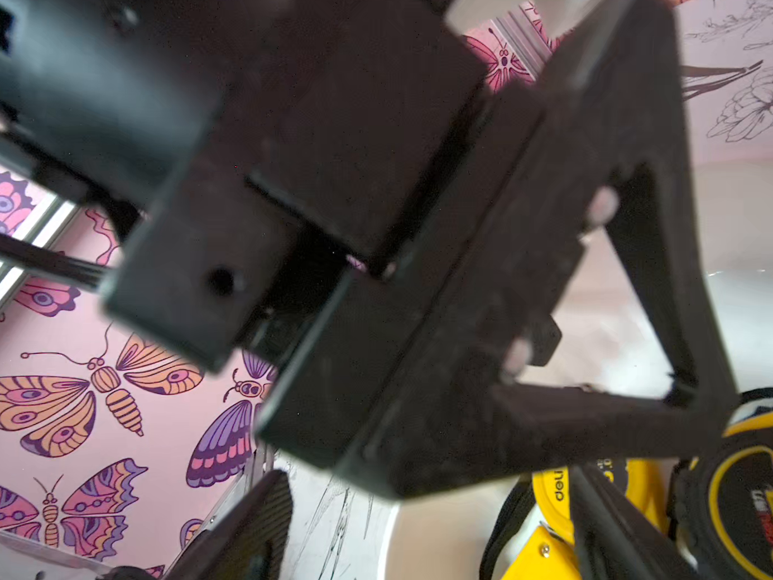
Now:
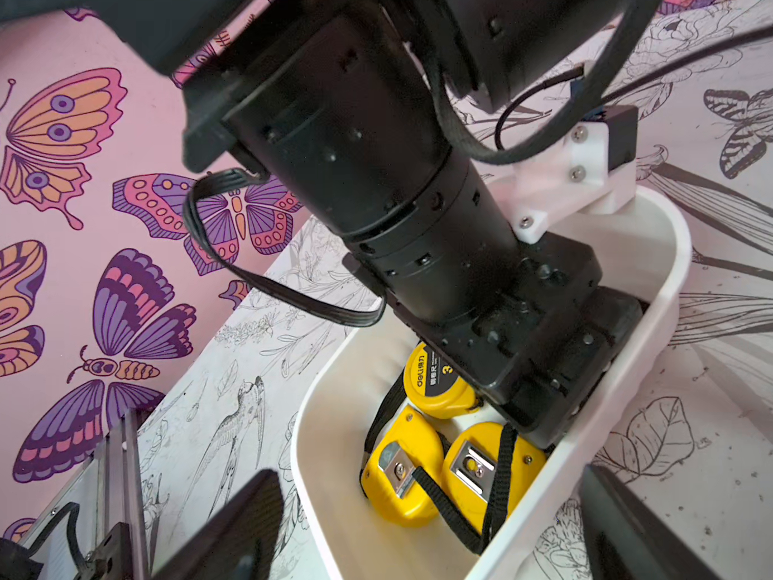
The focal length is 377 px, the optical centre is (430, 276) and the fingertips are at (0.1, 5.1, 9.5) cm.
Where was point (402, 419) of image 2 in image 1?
[533, 550]
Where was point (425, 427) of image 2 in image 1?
[567, 568]
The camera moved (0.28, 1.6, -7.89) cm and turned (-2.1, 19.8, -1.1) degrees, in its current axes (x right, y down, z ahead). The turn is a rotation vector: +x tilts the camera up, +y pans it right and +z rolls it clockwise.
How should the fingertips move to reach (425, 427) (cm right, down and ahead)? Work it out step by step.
Match in image 1: (567, 568)
Lens distortion: small
Without the rotation = (567, 568) rotated by (2.1, -19.8, 1.1) degrees = (425, 532)
Parallax in y = 532 - 427 = 105 px
Pixels from centre = 532 - 276 = 256 px
Depth = (focal length * move down - pixels from centre * move ahead) / parallax = (377 * 1.6 - 256 * (-7.89)) / 105 = (603.2 - (-2019.84)) / 105 = 2623.04 / 105 = 25.0 cm
Right of the camera ~ -0.3 cm
Down from the camera ~ 9.4 cm
From the fingertips = (right, down, depth) - fingertips = (-0.3, 9.4, 25.0) - (0.1, 5.1, 9.5) = (-0.4, 4.3, 15.5) cm
Between the fingers? no
